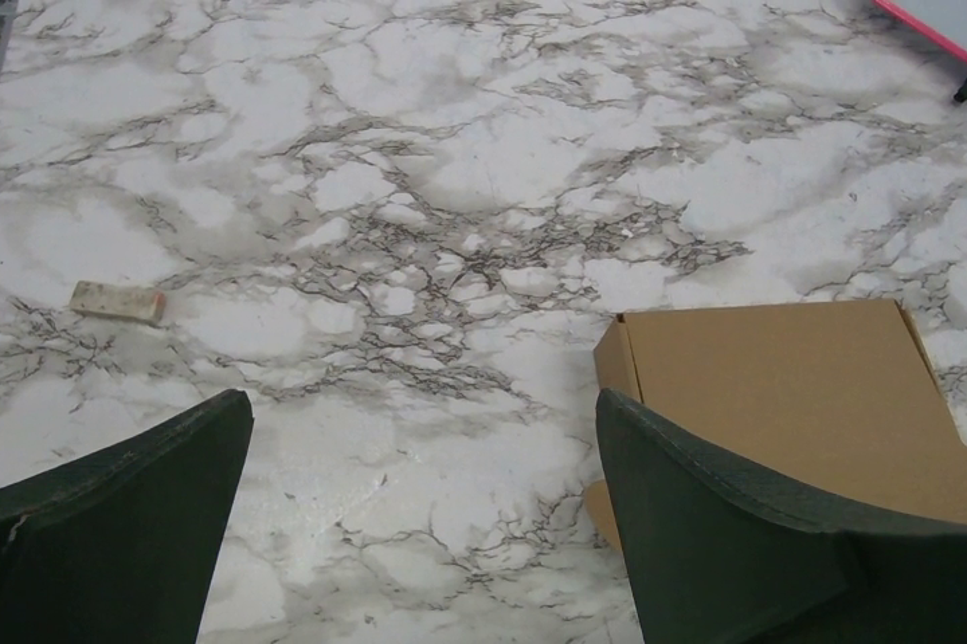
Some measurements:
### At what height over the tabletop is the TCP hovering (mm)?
Approximately 209 mm.

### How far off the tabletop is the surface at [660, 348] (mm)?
Approximately 53 mm.

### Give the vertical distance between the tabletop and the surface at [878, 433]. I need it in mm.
Approximately 54 mm.

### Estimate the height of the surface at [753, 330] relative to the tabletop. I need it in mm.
Approximately 53 mm.

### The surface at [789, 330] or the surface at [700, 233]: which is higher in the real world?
The surface at [789, 330].

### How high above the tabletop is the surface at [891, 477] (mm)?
Approximately 54 mm.

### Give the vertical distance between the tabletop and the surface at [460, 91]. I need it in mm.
Approximately 0 mm.

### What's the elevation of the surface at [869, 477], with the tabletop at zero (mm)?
Approximately 54 mm.

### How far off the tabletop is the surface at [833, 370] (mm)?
Approximately 54 mm.

